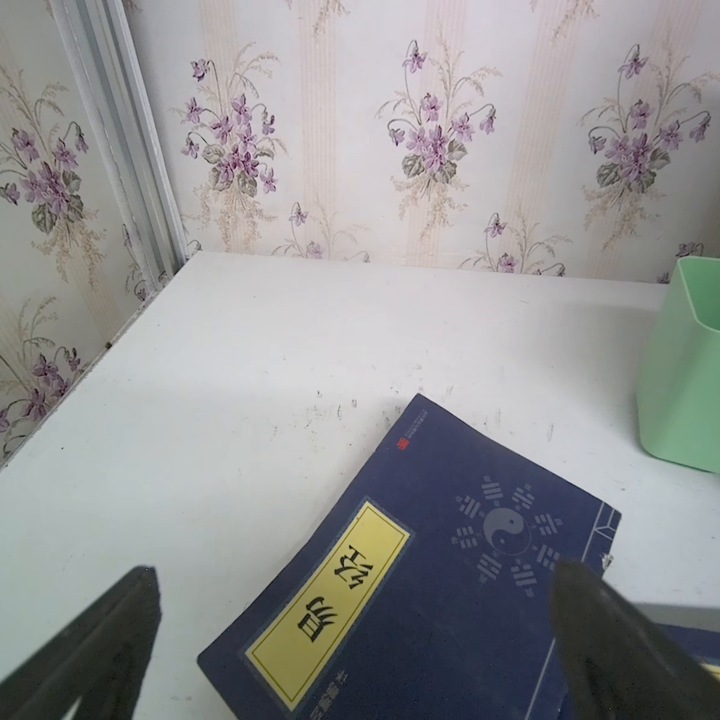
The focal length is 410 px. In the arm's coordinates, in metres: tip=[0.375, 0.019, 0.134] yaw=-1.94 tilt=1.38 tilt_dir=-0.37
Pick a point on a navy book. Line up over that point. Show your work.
Navy book: pixel (443, 529)
Going straight down, the gripper lands: below the image
Gap right in the image ≈ 0.046 m
Gap up in the image ≈ 0.076 m
Image right, in the arm's axes = (cos(yaw), sin(yaw)) = (cos(-1.94), sin(-1.94)) = (-0.361, -0.933)
Image up, in the arm's axes = (-sin(yaw), cos(yaw)) = (0.933, -0.361)
Move = gap right · image right + gap up · image up = 0.046 · (-0.361, -0.933) + 0.076 · (0.933, -0.361) = (0.054, -0.070) m
New position = tip + move = (0.375, 0.019) + (0.054, -0.070) = (0.429, -0.051) m
Distance to move = √(0.054² + (-0.070)²) = 0.088 m
Lined up before moving (within 0.02 m)? 0.088 ≥ 0.02, so no
